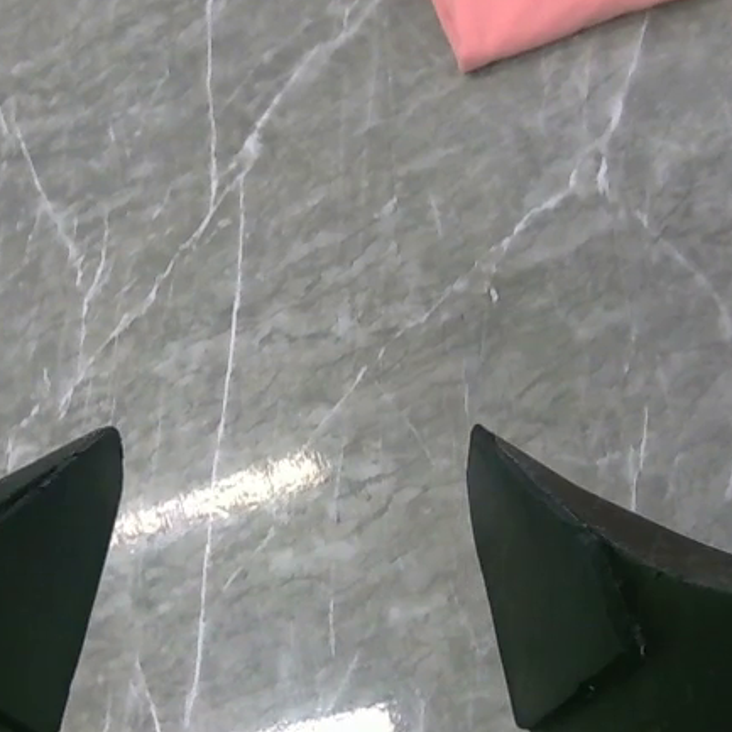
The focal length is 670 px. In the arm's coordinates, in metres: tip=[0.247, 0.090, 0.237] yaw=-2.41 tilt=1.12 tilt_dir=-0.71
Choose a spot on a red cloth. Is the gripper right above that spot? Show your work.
Red cloth: pixel (497, 10)
Spot straight below the gripper: (415, 491)
Error right in the image ≈ 0.060 m
Error up in the image ≈ 0.274 m
Image right, in the arm's axes = (cos(yaw), sin(yaw)) = (cos(-2.41), sin(-2.41)) = (-0.744, -0.668)
Image up, in the arm's axes = (-sin(yaw), cos(yaw)) = (0.668, -0.744)
Move = error right * image right + error up * image up = 0.060 * (-0.744, -0.668) + 0.274 * (0.668, -0.744) = (0.138, -0.244) m
Target = tip + move = (0.247, 0.090) + (0.138, -0.244) = (0.385, -0.154) m
Distance to move = sqrt(0.138^2 + (-0.244)^2) = 0.280 m
Lined up (within 0.02 m)? 0.280 >= 0.02, so no
